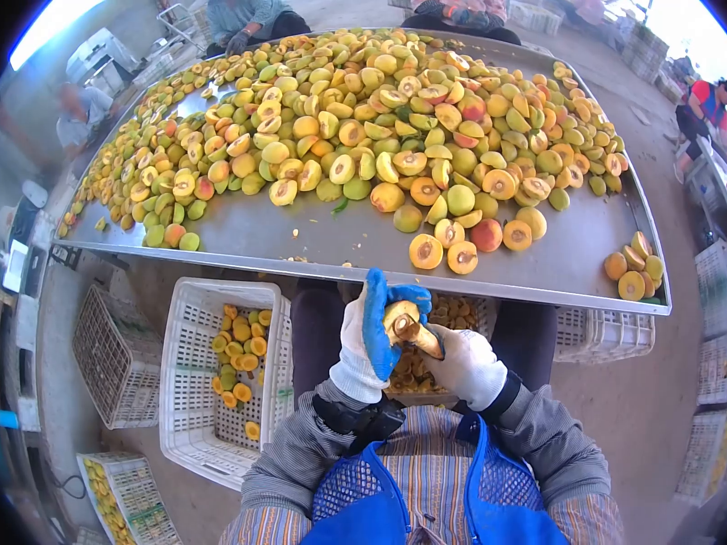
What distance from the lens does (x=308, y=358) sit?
1.490ft

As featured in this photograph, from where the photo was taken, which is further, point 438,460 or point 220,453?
point 220,453

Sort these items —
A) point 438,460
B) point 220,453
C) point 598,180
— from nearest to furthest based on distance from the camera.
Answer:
point 438,460 < point 598,180 < point 220,453

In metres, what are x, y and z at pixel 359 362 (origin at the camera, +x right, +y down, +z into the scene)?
(-0.004, 0.090, 0.270)

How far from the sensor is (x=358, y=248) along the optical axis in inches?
20.03

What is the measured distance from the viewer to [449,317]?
2.186 ft

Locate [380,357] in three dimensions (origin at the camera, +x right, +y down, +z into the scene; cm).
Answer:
(1.7, 8.7, 27.8)

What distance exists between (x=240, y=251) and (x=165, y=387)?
1.523 feet

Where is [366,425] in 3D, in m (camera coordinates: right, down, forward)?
(0.002, 0.175, 0.287)

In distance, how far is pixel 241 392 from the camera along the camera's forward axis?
780 mm

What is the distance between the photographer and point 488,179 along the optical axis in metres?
0.473

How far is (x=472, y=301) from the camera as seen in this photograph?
2.277ft

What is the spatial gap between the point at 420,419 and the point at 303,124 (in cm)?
62.3

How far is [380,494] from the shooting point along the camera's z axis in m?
0.194

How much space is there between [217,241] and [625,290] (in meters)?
0.894

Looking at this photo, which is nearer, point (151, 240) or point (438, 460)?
point (438, 460)

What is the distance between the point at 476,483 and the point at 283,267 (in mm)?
424

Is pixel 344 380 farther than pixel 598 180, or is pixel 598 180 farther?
pixel 598 180

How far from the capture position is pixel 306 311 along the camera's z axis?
18.90 inches

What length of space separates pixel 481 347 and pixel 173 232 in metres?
0.660

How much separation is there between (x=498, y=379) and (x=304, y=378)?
12.43 inches

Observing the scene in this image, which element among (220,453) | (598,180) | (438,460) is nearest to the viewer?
(438,460)

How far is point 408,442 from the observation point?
0.998ft
